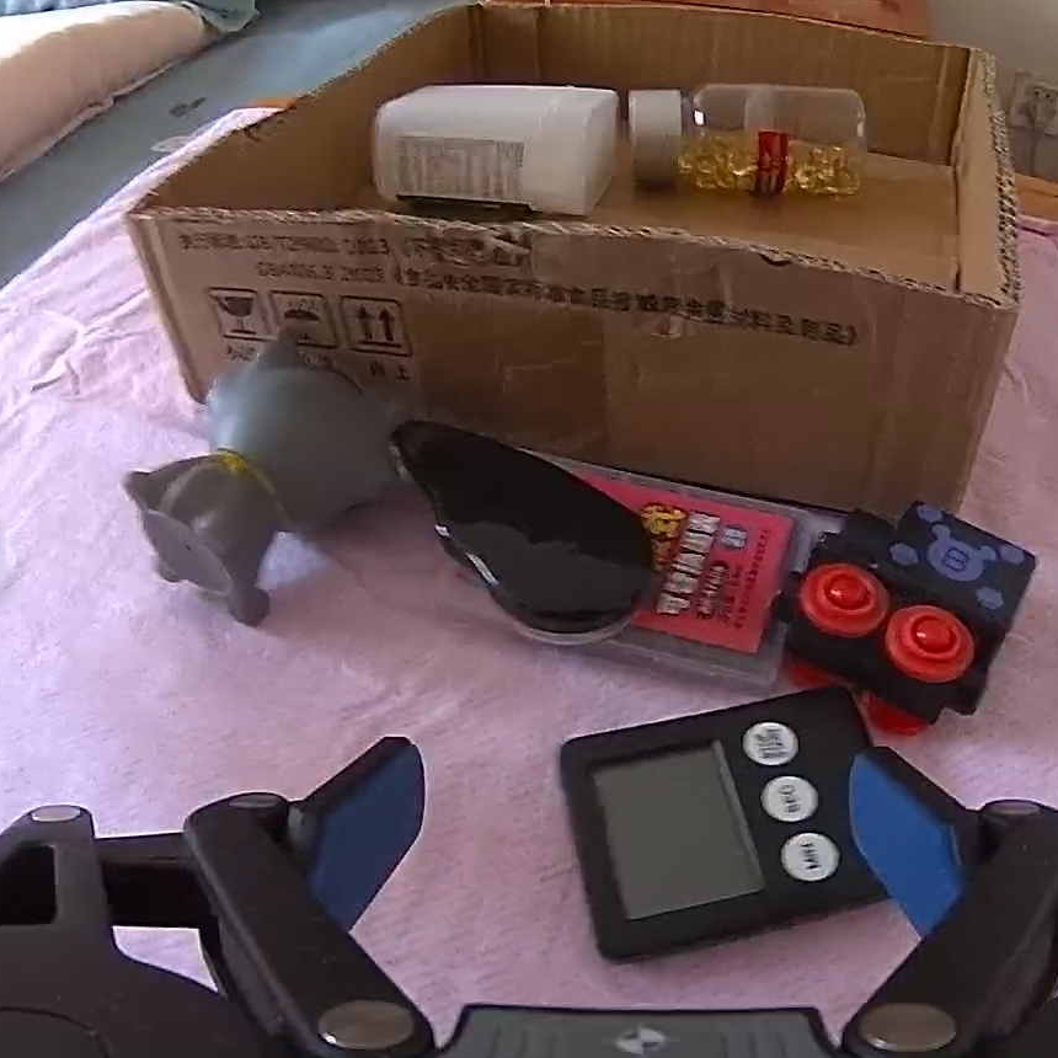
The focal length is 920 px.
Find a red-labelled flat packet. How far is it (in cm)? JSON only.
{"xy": [706, 565], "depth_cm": 23.0}
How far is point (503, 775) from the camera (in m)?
0.201
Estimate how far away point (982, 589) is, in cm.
20.2
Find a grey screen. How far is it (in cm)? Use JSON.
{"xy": [733, 834], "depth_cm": 18.1}
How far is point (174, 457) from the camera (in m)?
0.273
